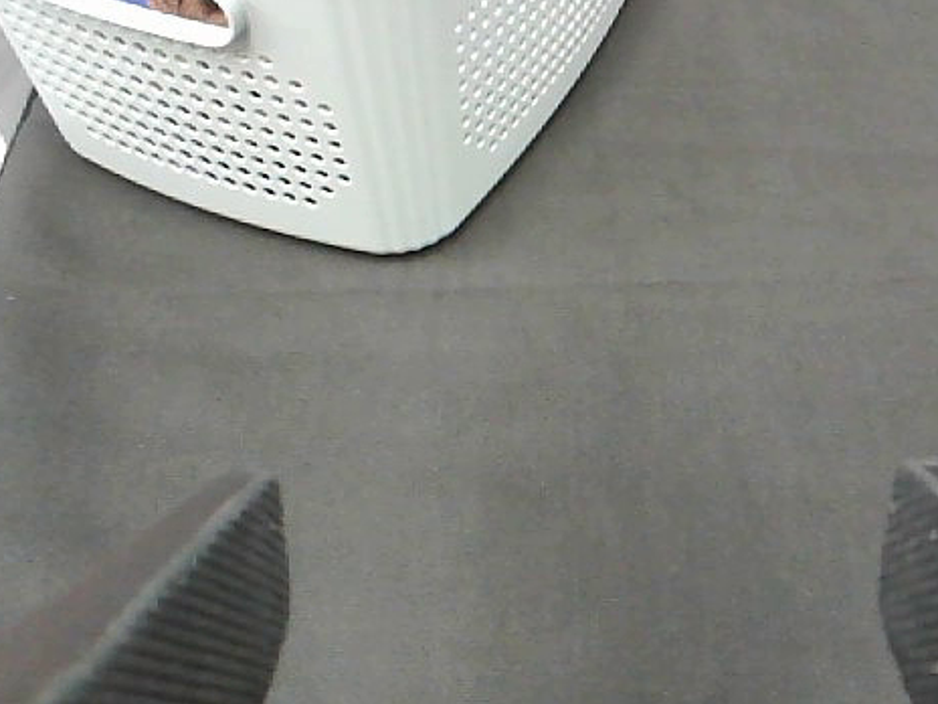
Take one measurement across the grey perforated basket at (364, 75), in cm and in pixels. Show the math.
Physical size ≈ 29.2 cm
Opposite edges: (11, 44), (599, 44)
Apparent size = 599 - 11 = 588 px
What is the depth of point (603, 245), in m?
0.495
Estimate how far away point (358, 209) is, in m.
0.454
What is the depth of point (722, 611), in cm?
37.1
